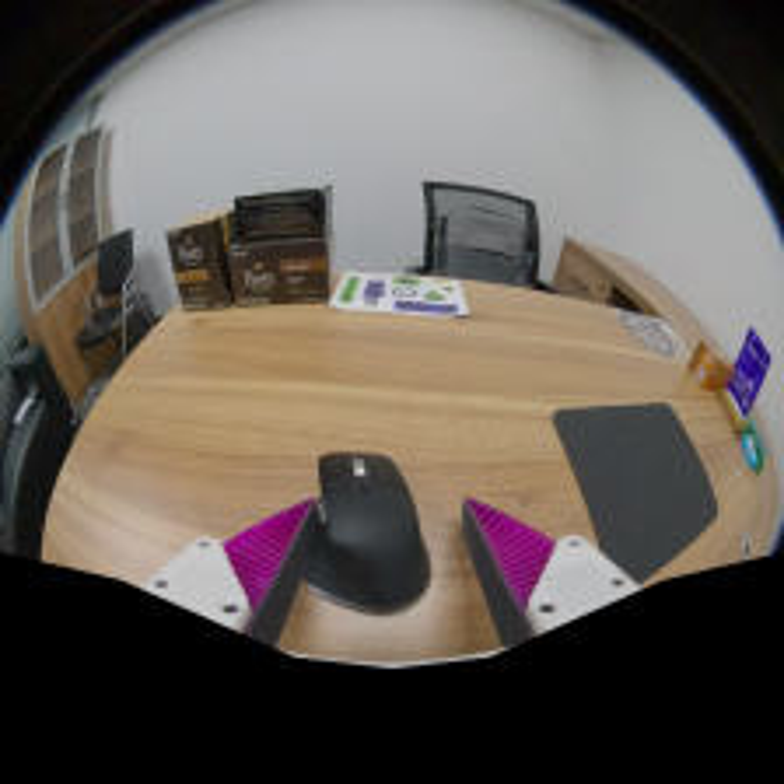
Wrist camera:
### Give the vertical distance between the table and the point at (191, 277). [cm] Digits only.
6.3

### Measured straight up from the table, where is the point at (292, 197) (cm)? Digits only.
15.9

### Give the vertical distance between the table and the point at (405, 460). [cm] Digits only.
0.0

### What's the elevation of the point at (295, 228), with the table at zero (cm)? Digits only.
11.5

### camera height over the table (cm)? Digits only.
20.9

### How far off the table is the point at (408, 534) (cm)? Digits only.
4.1

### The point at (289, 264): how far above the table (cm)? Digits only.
6.3

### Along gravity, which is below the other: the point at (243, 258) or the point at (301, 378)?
point at (301, 378)

